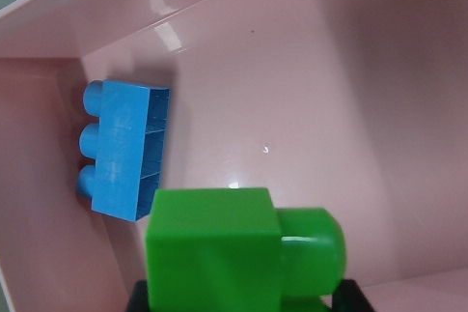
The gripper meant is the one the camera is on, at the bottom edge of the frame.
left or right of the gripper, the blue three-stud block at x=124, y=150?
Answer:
left
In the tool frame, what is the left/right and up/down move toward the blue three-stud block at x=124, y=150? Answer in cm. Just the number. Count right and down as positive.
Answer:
[-7.2, -3.4]
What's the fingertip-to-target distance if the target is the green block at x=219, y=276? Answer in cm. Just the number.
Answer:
3.7
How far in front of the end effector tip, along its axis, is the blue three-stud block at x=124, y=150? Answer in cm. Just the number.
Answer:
15.3
